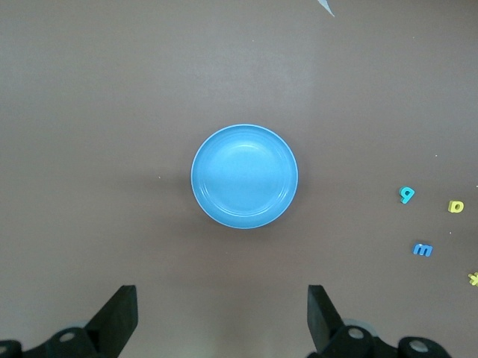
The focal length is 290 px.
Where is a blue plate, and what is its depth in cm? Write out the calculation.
Position in the image: (244, 173)
Edge pixels: (191, 176), (297, 176)
Apparent size = 297 - 191 = 106 px
Actual size ≈ 19.7 cm
Distance = focal length × actual size / apparent size = 290 × 19.7 / 106 = 53.9 cm
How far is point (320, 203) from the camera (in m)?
0.575
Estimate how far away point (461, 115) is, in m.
0.545
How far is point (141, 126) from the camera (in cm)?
53.7
